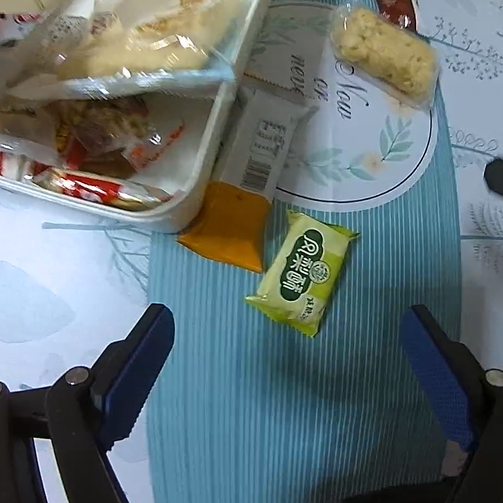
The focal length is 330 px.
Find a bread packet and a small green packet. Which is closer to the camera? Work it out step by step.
Bread packet: pixel (389, 53), depth ~ 23.0 cm
Small green packet: pixel (293, 292), depth ~ 19.4 cm
Depths: 19.4 < 23.0
Answer: small green packet
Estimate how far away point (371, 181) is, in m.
0.24
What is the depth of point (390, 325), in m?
0.22
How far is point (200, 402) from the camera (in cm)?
18.5
